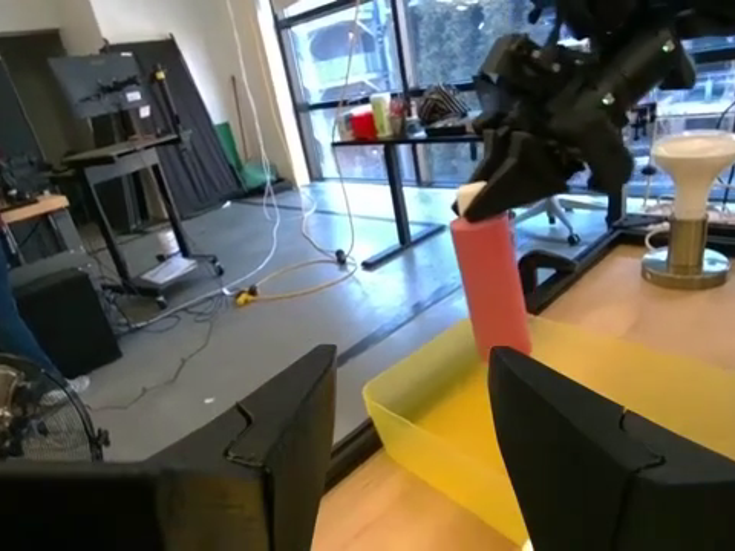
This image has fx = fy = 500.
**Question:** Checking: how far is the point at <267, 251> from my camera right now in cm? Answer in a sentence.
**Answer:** From where the picture was taken, the point at <267, 251> is about 372 centimeters away.

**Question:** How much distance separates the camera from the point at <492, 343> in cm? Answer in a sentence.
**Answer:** In camera coordinates, the point at <492, 343> has a depth of 44 centimeters.

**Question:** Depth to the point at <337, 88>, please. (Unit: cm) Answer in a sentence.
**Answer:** The depth at the point at <337, 88> is 473 centimeters.

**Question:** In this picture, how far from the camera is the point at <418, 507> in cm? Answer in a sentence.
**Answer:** The depth at the point at <418, 507> is 38 centimeters.

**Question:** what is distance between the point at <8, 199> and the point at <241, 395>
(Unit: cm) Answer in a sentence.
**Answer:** The real-world distance between the point at <8, 199> and the point at <241, 395> is approximately 160 centimeters.

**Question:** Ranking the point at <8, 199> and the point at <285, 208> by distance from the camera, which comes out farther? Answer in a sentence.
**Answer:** Between the point at <8, 199> and the point at <285, 208>, the more distant from the lens is the point at <285, 208>.

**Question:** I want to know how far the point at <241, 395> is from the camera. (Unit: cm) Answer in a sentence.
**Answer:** The point at <241, 395> sits 207 centimeters from the camera.

